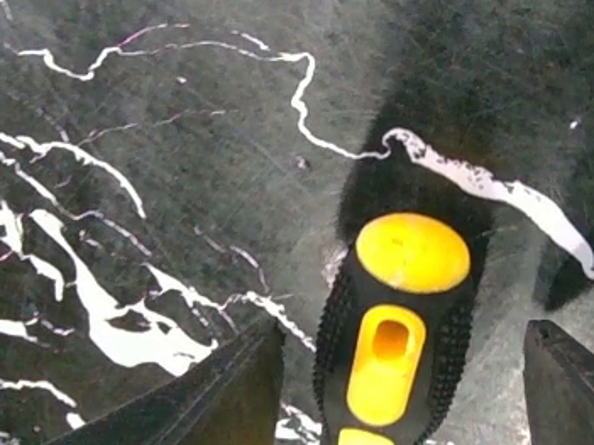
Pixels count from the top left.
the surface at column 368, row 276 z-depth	13 cm
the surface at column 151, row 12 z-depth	15 cm
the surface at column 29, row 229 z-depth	20 cm
